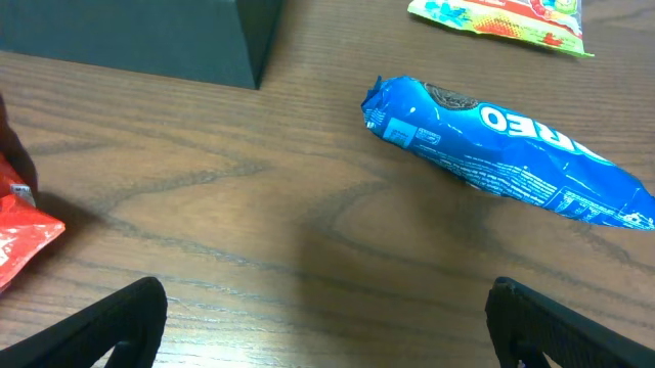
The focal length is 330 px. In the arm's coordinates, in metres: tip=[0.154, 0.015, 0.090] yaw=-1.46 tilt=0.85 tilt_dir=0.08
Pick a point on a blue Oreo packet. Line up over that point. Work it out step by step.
Blue Oreo packet: pixel (508, 153)
Where the gripper would land: (317, 316)
Error right in the picture: about 0.108 m
Error up in the picture: about 0.087 m
Picture right, in the arm's axes = (cos(yaw), sin(yaw)) = (cos(-1.46), sin(-1.46)) = (0.111, -0.994)
Picture up, in the arm's axes = (-sin(yaw), cos(yaw)) = (0.994, 0.111)
Move = error right * picture right + error up * picture up = 0.108 * (0.111, -0.994) + 0.087 * (0.994, 0.111) = (0.098, -0.098) m
Goal = tip + move = (0.154, 0.015) + (0.098, -0.098) = (0.252, -0.083) m
Distance to move = sqrt(0.098^2 + (-0.098)^2) = 0.139 m
Lined up already (within 0.02 m)? 0.139 >= 0.02, so no
